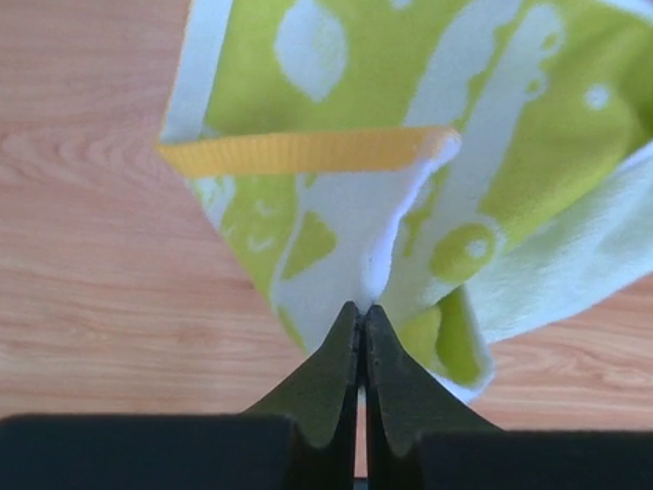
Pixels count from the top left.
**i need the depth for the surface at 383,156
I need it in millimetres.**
166 mm

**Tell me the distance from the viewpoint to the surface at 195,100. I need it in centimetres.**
23.0 cm

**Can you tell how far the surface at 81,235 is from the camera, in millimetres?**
250 mm

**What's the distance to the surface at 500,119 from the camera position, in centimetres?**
23.0 cm

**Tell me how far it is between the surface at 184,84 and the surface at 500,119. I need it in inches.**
5.3 in

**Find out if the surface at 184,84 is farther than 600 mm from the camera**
no

